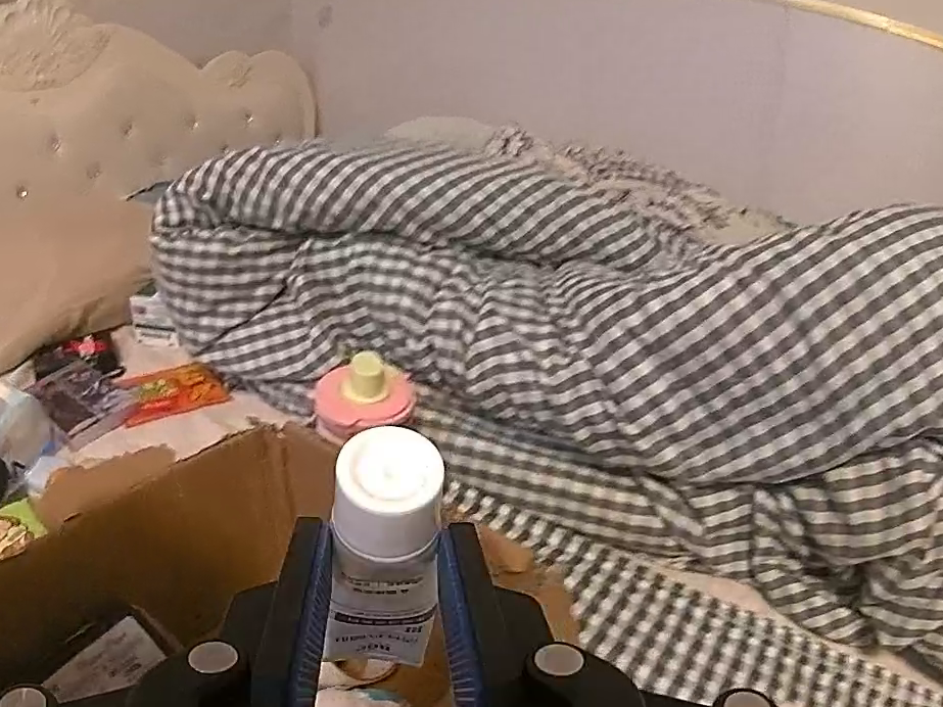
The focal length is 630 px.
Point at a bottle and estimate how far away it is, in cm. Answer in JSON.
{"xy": [386, 475], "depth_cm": 11.2}
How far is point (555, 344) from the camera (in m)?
0.531
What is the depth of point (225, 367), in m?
0.721
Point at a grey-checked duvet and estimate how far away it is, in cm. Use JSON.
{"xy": [886, 420], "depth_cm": 34.9}
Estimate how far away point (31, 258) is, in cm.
84.9
